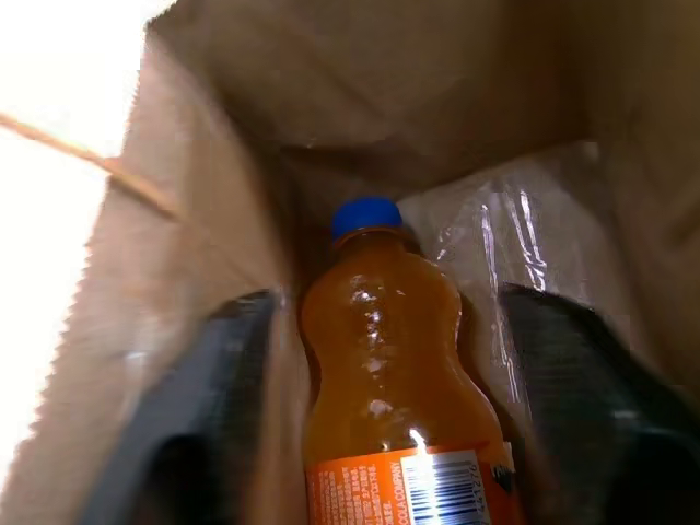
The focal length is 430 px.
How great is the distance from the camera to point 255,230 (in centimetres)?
13.1

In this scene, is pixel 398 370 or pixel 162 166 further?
pixel 398 370

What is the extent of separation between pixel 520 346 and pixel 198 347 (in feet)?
0.21

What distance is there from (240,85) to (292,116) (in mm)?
20

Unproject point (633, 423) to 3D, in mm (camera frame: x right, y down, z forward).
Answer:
(41, 23, 61)

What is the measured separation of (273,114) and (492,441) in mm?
117

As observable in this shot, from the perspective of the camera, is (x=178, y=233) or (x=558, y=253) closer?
(x=178, y=233)

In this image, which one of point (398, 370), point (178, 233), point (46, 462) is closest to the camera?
point (46, 462)

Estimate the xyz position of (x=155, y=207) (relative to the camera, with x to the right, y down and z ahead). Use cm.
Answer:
(-3.9, -1.1, 8.7)

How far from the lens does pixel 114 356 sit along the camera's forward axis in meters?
0.07

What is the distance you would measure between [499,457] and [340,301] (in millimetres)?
63

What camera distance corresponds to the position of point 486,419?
12.2 centimetres

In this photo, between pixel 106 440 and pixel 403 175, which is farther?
pixel 403 175

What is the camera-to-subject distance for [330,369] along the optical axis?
0.13 meters

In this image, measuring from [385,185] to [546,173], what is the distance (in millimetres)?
60

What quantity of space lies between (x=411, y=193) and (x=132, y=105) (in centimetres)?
11.2

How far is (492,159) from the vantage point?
0.16 meters

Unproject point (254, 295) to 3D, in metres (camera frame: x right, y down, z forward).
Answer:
(-0.019, 0.007, 0.088)

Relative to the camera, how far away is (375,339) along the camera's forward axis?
0.13 meters

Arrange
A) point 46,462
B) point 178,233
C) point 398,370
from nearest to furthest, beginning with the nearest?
point 46,462
point 178,233
point 398,370

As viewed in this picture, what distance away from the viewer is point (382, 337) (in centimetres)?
13.0

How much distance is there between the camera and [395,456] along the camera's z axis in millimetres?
112

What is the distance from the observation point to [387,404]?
0.12 m
